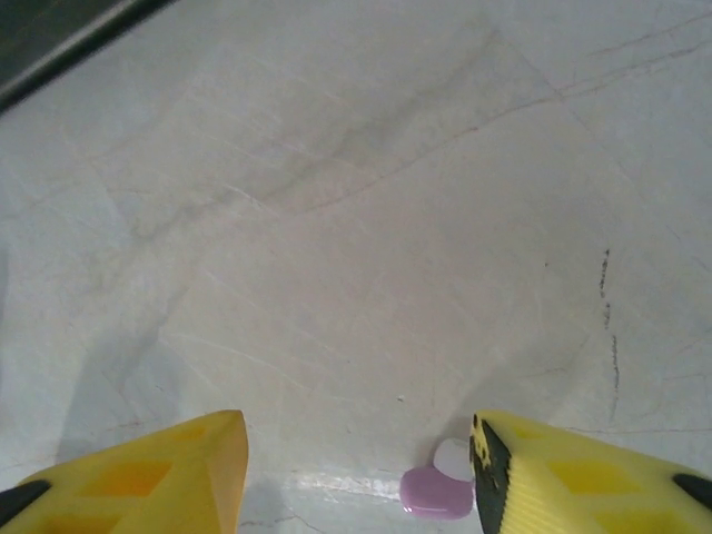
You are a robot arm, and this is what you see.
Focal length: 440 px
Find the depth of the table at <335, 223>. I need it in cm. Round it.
It's roughly 14 cm from the lens.
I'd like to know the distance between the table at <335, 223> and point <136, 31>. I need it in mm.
It comes to 117 mm.
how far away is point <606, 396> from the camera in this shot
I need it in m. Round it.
It's roughly 0.12 m from the lens.
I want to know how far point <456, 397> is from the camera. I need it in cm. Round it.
Somewhere near 13 cm.
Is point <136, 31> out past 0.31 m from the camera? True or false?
false
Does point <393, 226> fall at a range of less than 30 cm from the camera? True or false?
true
